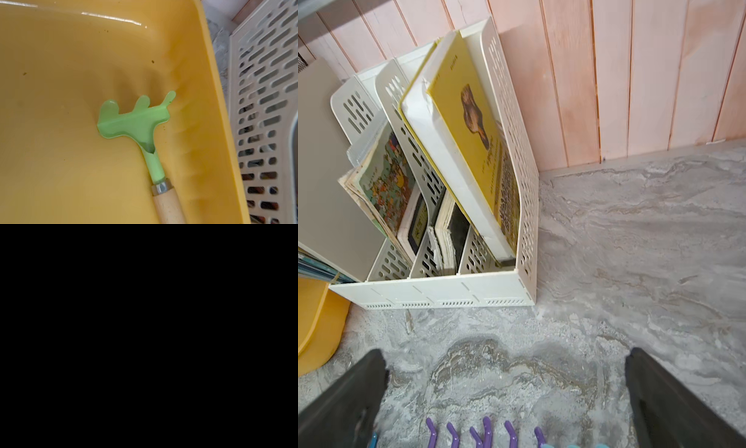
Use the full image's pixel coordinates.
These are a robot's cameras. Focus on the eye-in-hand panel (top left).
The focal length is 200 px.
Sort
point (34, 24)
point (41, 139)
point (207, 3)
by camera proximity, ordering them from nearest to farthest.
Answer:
1. point (41, 139)
2. point (34, 24)
3. point (207, 3)

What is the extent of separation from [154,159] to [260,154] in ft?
0.338

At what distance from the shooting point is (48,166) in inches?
7.16

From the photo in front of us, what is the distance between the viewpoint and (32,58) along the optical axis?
0.205m

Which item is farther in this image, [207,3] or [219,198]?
[207,3]

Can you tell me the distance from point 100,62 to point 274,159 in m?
0.191

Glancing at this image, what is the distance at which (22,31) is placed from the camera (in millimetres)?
209

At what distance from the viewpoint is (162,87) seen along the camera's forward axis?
0.231 meters

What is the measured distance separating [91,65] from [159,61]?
0.071 m

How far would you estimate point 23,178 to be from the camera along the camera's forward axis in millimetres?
175

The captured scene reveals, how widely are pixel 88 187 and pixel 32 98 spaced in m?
0.085

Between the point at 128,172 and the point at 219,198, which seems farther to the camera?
the point at 128,172

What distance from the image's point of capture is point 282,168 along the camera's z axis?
0.154 m

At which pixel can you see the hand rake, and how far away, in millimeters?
(137,123), 198 millimeters

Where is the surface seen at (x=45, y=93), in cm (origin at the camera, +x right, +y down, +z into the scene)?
(-8.7, -1.4, 19.8)

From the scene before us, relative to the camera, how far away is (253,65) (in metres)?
0.228

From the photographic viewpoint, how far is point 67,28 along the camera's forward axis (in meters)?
0.222

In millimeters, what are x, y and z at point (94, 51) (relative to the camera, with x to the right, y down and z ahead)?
(-53, -57, 223)
